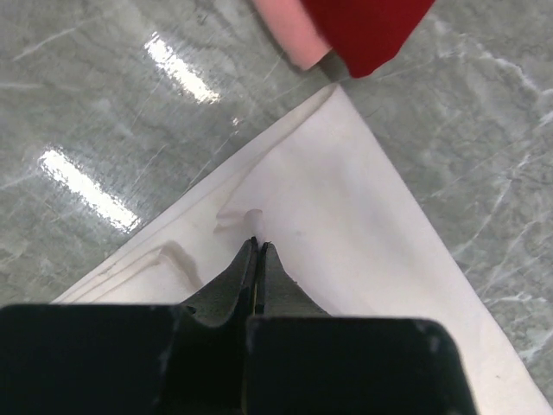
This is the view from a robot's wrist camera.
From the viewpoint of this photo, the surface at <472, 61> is 19.8 cm away.
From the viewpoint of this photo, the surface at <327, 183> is 19.5 cm away.
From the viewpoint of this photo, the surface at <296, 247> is 19.9 cm away.
